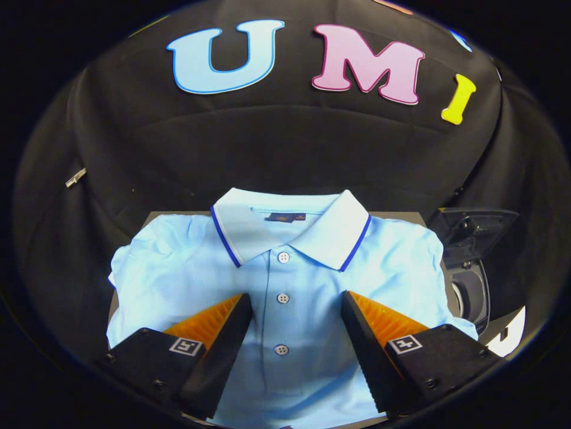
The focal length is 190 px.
[request] From the camera, how far is the blue polo shirt located at <284, 280>? Use a full sentence.
[reply] In camera coordinates, the blue polo shirt located at <284, 280> has a depth of 15.3 cm.
[request] From the camera, how far is the spot at pixel <254, 149>? Use a full sentence.
[reply] In camera coordinates, the spot at pixel <254, 149> has a depth of 61.5 cm.
[request] From the camera, how far is the spot at pixel <311, 335>? Use a full sentence.
[reply] In camera coordinates, the spot at pixel <311, 335> has a depth of 11.7 cm.
[request] From the camera, how far is the spot at pixel <264, 328>? Use a full sentence.
[reply] In camera coordinates, the spot at pixel <264, 328> has a depth of 12.2 cm.
